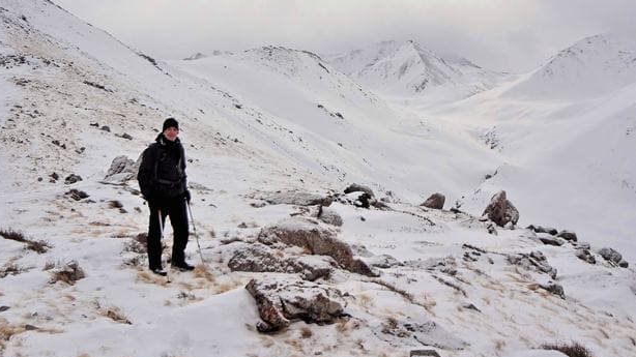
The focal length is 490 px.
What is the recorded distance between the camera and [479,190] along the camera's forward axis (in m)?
53.7

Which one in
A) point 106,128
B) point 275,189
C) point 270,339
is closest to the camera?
point 270,339

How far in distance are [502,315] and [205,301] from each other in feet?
19.4

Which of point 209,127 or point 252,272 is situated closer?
point 252,272

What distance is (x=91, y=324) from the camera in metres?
6.43

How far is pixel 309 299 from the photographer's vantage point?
7.28 meters

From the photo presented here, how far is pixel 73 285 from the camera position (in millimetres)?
7497

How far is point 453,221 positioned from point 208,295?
53.6ft

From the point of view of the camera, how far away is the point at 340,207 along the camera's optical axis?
61.0 ft

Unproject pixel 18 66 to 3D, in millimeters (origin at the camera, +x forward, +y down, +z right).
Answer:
(28534, -6571, -17587)

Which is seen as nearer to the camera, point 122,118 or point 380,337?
point 380,337

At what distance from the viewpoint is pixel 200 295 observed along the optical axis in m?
7.82

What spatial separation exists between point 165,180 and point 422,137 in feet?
225

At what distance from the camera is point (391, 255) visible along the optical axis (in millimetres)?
13300

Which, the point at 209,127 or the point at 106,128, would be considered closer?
the point at 106,128

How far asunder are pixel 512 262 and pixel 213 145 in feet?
64.8

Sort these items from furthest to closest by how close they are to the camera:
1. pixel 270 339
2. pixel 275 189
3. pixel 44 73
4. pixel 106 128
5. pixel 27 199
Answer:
1. pixel 44 73
2. pixel 106 128
3. pixel 275 189
4. pixel 27 199
5. pixel 270 339

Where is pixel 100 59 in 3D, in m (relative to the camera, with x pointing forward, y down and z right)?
(44.86, -11.01, -20.03)

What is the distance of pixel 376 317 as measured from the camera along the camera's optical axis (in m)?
7.71

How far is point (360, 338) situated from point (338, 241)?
13.0ft

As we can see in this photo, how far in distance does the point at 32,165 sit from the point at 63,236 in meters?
8.65

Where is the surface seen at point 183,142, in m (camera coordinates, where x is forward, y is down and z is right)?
(26.63, -1.99, -7.30)

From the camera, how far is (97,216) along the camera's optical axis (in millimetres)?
11626
